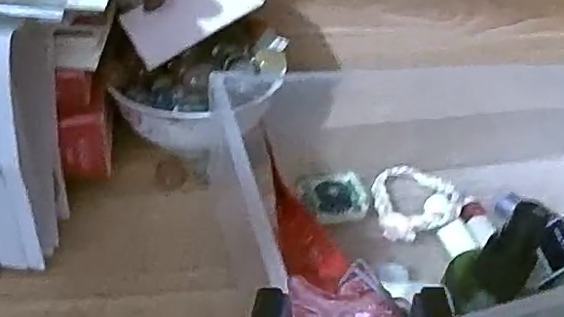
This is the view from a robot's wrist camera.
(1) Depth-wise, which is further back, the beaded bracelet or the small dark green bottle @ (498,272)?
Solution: The beaded bracelet.
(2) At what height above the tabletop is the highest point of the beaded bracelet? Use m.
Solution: About 0.024 m.
